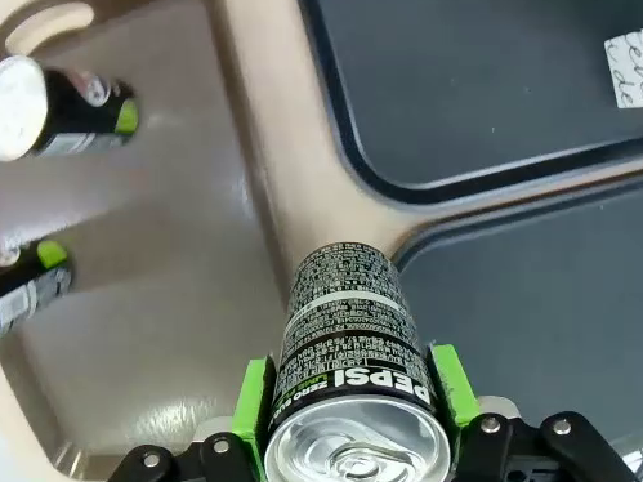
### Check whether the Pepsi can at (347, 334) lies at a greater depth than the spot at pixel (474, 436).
yes

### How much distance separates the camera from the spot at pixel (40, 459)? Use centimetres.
approx. 40.4 centimetres

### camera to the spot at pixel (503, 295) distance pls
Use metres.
approx. 0.333 metres

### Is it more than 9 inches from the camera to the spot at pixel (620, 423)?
yes

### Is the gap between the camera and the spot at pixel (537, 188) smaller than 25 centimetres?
no

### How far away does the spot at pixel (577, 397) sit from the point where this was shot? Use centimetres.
approx. 35.0 centimetres

